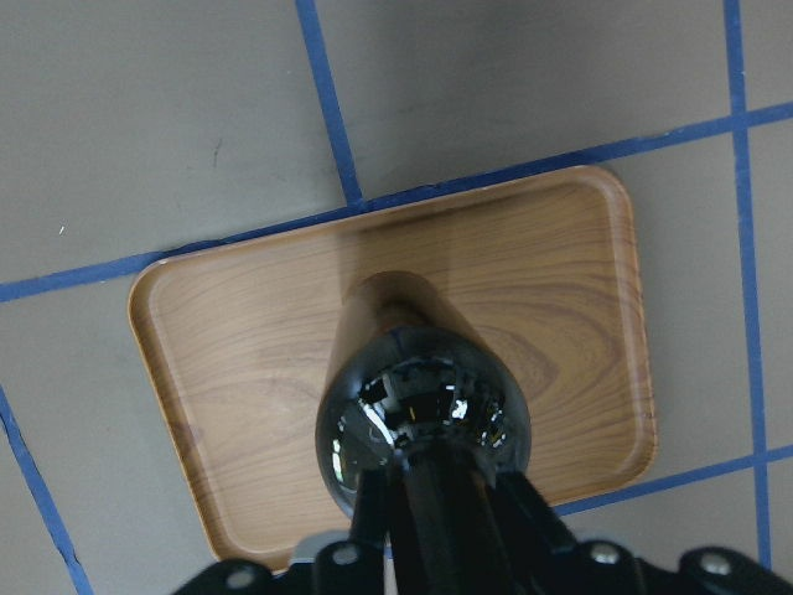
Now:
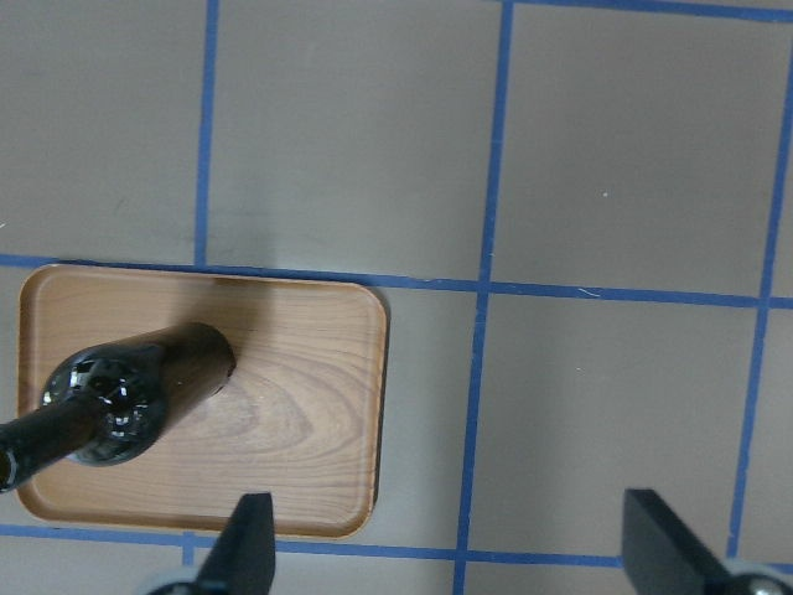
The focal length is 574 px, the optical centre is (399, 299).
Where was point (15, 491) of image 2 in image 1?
[209, 556]
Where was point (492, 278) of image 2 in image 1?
[749, 106]
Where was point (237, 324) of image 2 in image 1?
[429, 266]
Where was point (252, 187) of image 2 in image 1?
[400, 70]
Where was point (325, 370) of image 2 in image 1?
[556, 291]
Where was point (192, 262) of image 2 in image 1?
[344, 202]
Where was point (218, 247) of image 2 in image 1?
[374, 171]
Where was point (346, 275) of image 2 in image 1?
[556, 160]
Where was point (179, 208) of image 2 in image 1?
[307, 131]
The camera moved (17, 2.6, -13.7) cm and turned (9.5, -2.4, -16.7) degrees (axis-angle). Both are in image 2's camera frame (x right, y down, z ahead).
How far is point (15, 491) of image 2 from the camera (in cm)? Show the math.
In image 1: (209, 556)
Lens distortion: small
With the camera's turn undone = (209, 556) rotated by (-9.5, 2.4, 16.7) degrees = (136, 604)
Disparity in x = 136 - 15 = 121 px
Pixels from centre = 136 - 399 = -263 px
Depth = (focal length * move right - pixels from centre * move ahead) / disparity = (574 * 17 - (-263) * (-13.7)) / 121 = (9758 - 3603.1) / 121 = 6154.9 / 121 = 50.9 cm
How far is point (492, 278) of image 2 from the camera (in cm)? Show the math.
In image 1: (749, 106)
Lens distortion: small
With the camera's turn undone = (749, 106) rotated by (-9.5, 2.4, 16.7) degrees = (800, 312)
Disparity in x = 800 - 492 = 308 px
Pixels from centre = 800 - 399 = 401 px
Depth = (focal length * move right - pixels from centre * move ahead) / disparity = (574 * 17 - 401 * (-13.7)) / 308 = (9758 - (-5493.7)) / 308 = 15251.7 / 308 = 49.5 cm
